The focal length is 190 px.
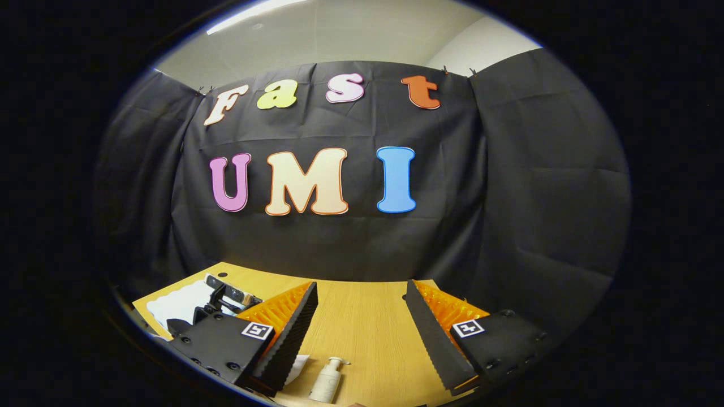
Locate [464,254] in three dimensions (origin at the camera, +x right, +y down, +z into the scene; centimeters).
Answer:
(52.6, 26.4, 79.3)

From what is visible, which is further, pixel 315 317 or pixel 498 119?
pixel 498 119

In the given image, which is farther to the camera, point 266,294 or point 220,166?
point 220,166

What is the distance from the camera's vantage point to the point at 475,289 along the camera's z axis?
75.8cm

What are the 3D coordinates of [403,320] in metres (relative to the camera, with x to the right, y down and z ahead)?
(0.130, 0.400, 0.457)

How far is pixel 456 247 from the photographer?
2.594ft

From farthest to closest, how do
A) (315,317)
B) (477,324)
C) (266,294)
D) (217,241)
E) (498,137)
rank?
(217,241) > (498,137) > (266,294) > (315,317) > (477,324)

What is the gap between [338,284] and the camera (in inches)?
27.57

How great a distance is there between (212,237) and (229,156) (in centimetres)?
51.4

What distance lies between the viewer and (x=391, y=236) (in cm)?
77.9

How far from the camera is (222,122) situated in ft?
2.296

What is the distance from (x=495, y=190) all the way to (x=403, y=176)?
477mm

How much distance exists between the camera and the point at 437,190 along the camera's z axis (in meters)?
0.756

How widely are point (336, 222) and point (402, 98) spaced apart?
0.774m

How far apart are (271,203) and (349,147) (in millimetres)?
446

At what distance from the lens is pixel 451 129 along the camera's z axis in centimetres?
74.4

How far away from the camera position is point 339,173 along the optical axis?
2.458 ft

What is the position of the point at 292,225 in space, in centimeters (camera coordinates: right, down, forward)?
(-30.8, 8.4, 75.9)

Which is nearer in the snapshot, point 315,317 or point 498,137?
point 315,317

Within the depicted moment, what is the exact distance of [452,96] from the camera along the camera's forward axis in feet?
2.402

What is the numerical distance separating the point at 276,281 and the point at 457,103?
4.482 ft

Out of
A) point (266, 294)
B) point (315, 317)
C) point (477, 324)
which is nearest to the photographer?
point (477, 324)

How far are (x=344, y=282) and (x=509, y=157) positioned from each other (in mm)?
993
